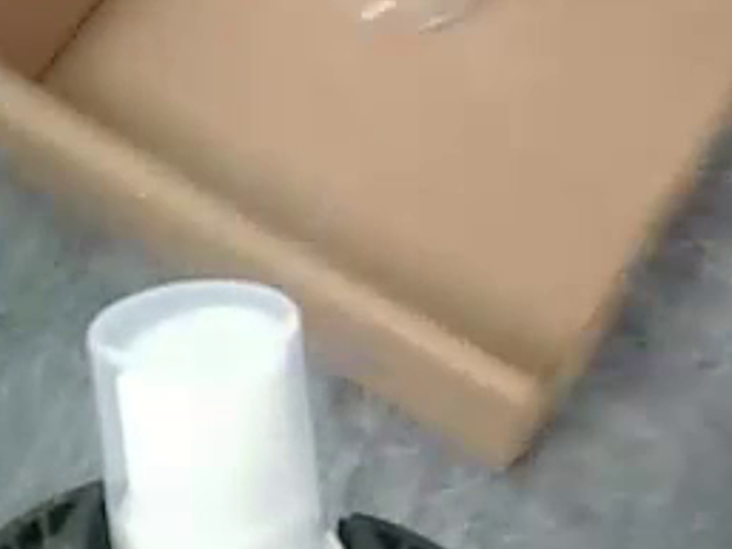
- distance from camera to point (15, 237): 31.1 centimeters
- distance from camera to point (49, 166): 30.0 centimeters
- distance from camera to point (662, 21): 35.6 centimeters
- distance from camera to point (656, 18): 35.7 centimeters
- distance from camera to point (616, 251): 32.9 centimeters
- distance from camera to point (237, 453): 11.2 centimeters
